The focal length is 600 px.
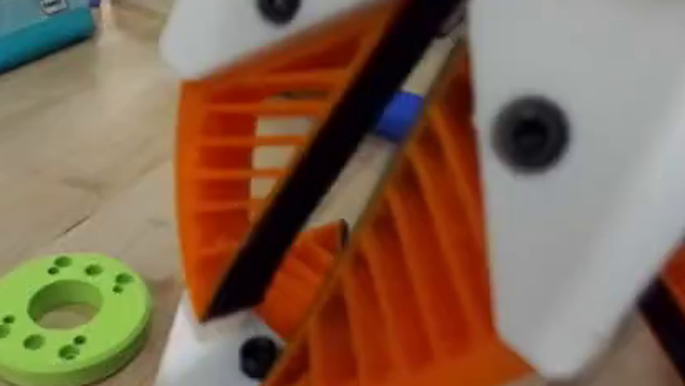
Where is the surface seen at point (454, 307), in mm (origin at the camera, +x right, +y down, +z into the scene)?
(22, 22, 117)

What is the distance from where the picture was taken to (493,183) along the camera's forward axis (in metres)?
0.101

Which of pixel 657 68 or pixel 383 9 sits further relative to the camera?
pixel 383 9

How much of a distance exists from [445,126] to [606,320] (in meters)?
0.044

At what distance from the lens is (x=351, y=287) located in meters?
0.127

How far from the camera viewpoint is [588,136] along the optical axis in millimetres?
92

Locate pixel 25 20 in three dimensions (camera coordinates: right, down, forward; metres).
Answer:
(-0.308, -0.167, 0.591)

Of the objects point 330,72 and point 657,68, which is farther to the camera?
point 330,72

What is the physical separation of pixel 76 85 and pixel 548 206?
0.567m

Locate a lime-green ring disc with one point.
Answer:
(65,320)

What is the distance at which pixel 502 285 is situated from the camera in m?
0.102

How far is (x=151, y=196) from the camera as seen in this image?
455mm

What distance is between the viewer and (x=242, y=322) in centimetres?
16.6

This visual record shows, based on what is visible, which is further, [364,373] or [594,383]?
[594,383]

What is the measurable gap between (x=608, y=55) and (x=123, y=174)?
435 mm

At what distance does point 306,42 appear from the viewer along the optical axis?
0.127 metres

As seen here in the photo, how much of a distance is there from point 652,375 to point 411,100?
0.298m

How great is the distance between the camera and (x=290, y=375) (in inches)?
5.49
